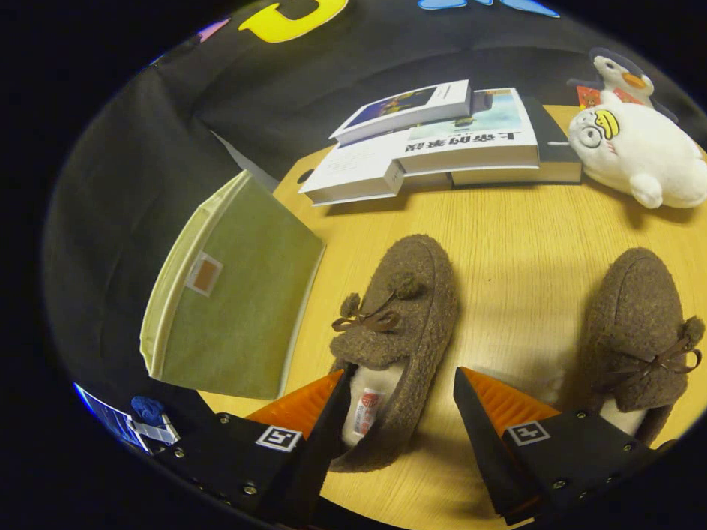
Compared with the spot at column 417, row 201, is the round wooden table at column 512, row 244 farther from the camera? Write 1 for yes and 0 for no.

0

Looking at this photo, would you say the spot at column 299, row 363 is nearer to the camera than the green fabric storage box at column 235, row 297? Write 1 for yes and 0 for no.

0

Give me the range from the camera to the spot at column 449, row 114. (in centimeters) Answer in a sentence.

The range from the camera to the spot at column 449, row 114 is 24.7 centimeters.

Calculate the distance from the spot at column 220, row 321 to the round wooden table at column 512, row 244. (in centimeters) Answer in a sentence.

The direct distance between the spot at column 220, row 321 and the round wooden table at column 512, row 244 works out to 29.9 centimeters.

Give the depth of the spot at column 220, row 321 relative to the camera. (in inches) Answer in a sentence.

From where the picture was taken, the spot at column 220, row 321 is about 8.6 inches away.

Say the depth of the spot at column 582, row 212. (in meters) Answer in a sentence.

Along the camera's viewing axis, the spot at column 582, row 212 is 0.160 meters out.

